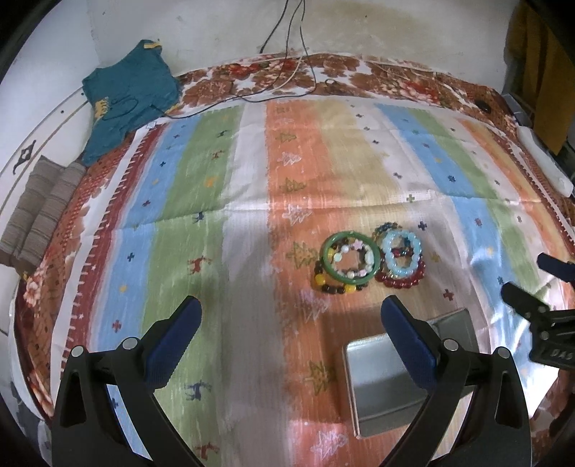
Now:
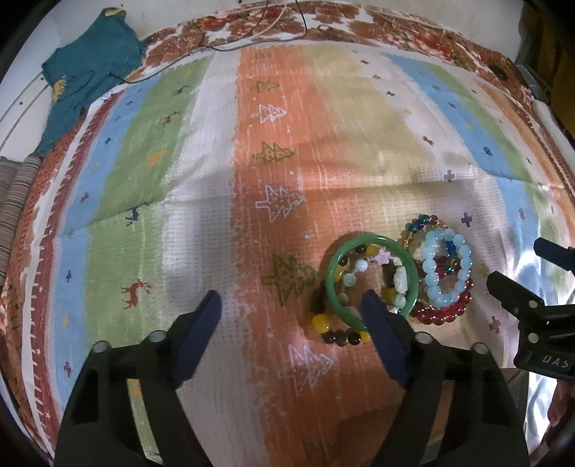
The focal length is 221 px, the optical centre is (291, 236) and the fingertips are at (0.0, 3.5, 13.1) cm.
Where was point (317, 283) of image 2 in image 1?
[318, 258]
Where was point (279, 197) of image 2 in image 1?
[296, 211]
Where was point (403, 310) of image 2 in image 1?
[369, 273]
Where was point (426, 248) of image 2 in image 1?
[387, 240]
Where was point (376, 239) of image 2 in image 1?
[354, 234]
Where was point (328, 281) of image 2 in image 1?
[324, 257]
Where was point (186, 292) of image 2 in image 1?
[237, 262]
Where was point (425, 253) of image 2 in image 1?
[386, 243]
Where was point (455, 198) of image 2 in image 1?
[414, 212]
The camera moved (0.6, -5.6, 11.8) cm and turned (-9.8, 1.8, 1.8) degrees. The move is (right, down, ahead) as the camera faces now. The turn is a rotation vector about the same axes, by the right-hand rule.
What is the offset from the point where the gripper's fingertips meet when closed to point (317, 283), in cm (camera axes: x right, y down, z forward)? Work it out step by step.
In image 1: (318, 258)
Lens distortion: small
Corrected for the turn = (318, 258) rotated by (9.8, -1.8, -1.8) degrees = (311, 219)
Disparity in y = 219 − 283 = -64 px
Pixels from centre = 219 − 236 = -17 px
Depth = (focal length × move down − pixels from centre × move ahead) ÷ disparity = (221 × (-5.6) − (-17) × 11.8) ÷ (-64) = (-1237.6 − (-200.6)) ÷ (-64) = -1037 ÷ (-64) = 16.2 cm
Right of the camera = (x − centre x) × depth ÷ focal length = (317 − 291) × 16.2 ÷ 221 = 1.9 cm
Down from the camera = (y − centre y) × depth ÷ focal length = (283 − 236) × 16.2 ÷ 221 = 3.4 cm
Offset = (right, down, depth) − fingertips = (1.9, 3.4, 16.2) − (0.0, 3.5, 13.1) = (1.9, -0.1, 3.1) cm
Would the fingertips close on that exact spot? no
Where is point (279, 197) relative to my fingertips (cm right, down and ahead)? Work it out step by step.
In image 1: (296, 211)
Lens distortion: small
Corrected for the turn = (296, 211) rotated by (9.8, -1.8, -1.8) degrees = (288, 172)
Disparity in y = 172 − 197 = -25 px
Pixels from centre = 172 − 236 = -64 px
Depth = (focal length × move down − pixels from centre × move ahead) ÷ disparity = (221 × (-5.6) − (-64) × 11.8) ÷ (-25) = (-1237.6 − (-755.2)) ÷ (-25) = -482.4 ÷ (-25) = 19.3 cm
Right of the camera = (x − centre x) × depth ÷ focal length = (279 − 291) × 19.3 ÷ 221 = -1.0 cm
Down from the camera = (y − centre y) × depth ÷ focal length = (197 − 236) × 19.3 ÷ 221 = -3.4 cm
Offset = (right, down, depth) − fingertips = (-1.0, -3.4, 19.3) − (0.0, 3.5, 13.1) = (-1.0, -6.9, 6.2) cm
Would the fingertips close on that exact spot? no
